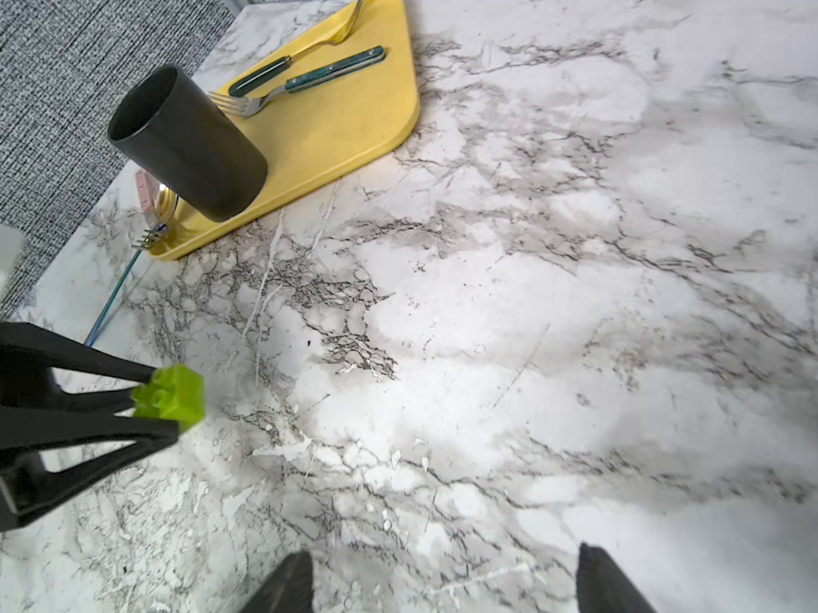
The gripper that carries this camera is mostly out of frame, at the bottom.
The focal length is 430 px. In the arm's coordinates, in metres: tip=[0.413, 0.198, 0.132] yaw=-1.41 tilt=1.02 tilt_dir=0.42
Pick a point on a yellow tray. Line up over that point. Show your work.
Yellow tray: pixel (321, 131)
Where the gripper would land: (547, 586)
Offset right in the picture ≈ -0.169 m
Offset up in the picture ≈ 0.349 m
Picture right, in the arm's axes = (cos(yaw), sin(yaw)) = (cos(-1.41), sin(-1.41)) = (0.160, -0.987)
Picture up, in the arm's axes = (-sin(yaw), cos(yaw)) = (0.987, 0.160)
Move = offset right × picture right + offset up × picture up = -0.169 × (0.160, -0.987) + 0.349 × (0.987, 0.160) = (0.317, 0.223) m
Target = tip + move = (0.413, 0.198) + (0.317, 0.223) = (0.730, 0.421) m
Distance to move = √(0.317² + 0.223²) = 0.388 m
Lined up before moving (within 0.02 m)? 0.388 ≥ 0.02, so no
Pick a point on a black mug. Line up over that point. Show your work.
Black mug: pixel (171, 129)
Where the gripper would land: (547, 586)
Offset right in the picture ≈ -0.243 m
Offset up in the picture ≈ 0.293 m
Picture right, in the arm's axes = (cos(yaw), sin(yaw)) = (cos(-1.41), sin(-1.41)) = (0.160, -0.987)
Picture up, in the arm's axes = (-sin(yaw), cos(yaw)) = (0.987, 0.160)
Move = offset right × picture right + offset up × picture up = -0.243 × (0.160, -0.987) + 0.293 × (0.987, 0.160) = (0.250, 0.287) m
Target = tip + move = (0.413, 0.198) + (0.250, 0.287) = (0.663, 0.485) m
Distance to move = √(0.250² + 0.287²) = 0.381 m
Lined up before moving (within 0.02 m)? 0.381 ≥ 0.02, so no
